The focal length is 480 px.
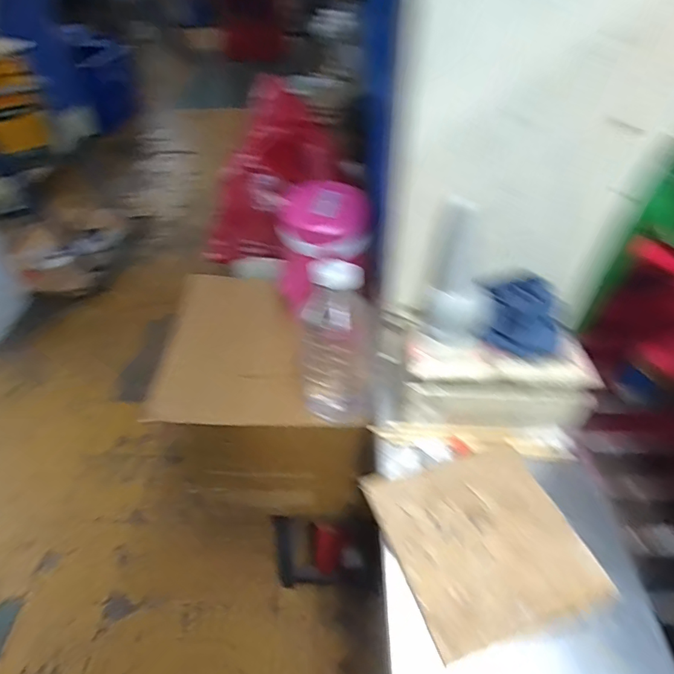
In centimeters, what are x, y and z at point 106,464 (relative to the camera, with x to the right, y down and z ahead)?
(-72.0, 39.9, 148.8)

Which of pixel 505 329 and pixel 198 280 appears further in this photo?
pixel 198 280

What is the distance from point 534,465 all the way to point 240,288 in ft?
1.843

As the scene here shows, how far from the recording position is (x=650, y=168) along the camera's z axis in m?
0.455

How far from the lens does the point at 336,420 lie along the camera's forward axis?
0.696 m

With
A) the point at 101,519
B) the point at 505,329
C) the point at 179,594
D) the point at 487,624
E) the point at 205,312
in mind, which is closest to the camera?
the point at 487,624

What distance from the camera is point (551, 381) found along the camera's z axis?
51.1cm

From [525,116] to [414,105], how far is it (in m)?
0.103

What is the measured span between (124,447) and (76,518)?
0.833 feet

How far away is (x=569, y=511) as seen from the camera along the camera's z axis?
1.681ft

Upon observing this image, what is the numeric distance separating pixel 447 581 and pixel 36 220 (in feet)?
8.656

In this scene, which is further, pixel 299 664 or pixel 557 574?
pixel 299 664

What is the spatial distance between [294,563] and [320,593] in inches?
3.64

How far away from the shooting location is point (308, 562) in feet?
3.771

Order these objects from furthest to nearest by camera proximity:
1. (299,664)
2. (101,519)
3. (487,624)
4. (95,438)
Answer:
(95,438) > (101,519) > (299,664) > (487,624)

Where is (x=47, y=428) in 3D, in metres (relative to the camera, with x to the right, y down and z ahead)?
(-0.962, 0.304, 1.583)

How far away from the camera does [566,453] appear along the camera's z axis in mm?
540

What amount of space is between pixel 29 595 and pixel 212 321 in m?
0.922

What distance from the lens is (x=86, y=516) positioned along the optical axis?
1339 millimetres

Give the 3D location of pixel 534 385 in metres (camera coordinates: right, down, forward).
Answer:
(0.213, 0.052, 0.514)

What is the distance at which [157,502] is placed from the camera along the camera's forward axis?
4.456 ft

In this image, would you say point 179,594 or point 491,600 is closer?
point 491,600

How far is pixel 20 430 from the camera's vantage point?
154.9cm
